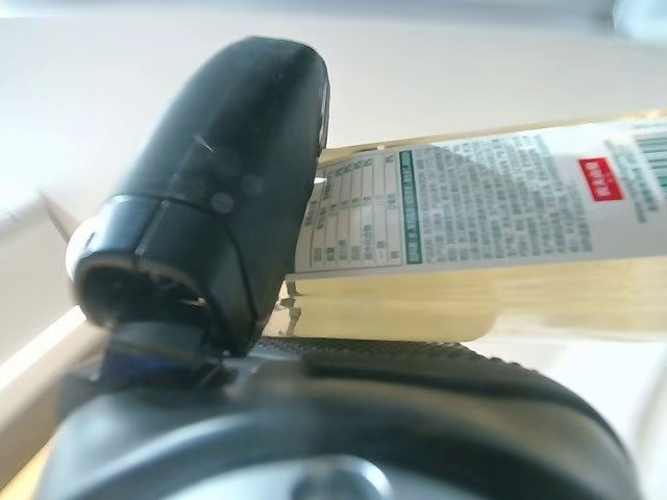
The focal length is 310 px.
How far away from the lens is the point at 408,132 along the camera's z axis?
215mm

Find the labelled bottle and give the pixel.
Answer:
(490,239)

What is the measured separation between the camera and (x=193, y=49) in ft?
0.817

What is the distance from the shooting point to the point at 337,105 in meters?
0.225
